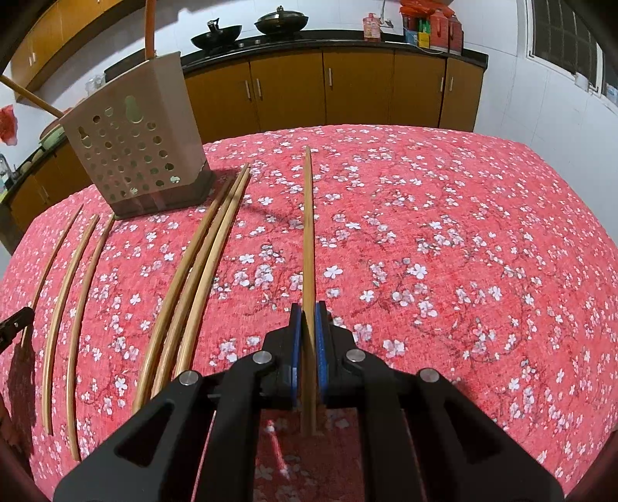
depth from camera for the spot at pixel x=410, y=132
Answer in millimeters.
290 mm.
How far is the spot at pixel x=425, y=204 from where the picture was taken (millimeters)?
183 mm.
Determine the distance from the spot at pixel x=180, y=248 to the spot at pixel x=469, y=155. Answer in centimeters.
35.1 cm.
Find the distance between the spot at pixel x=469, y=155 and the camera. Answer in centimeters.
25.0 cm.
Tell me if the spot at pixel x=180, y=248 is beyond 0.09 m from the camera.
Yes.
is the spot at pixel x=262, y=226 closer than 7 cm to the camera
No.
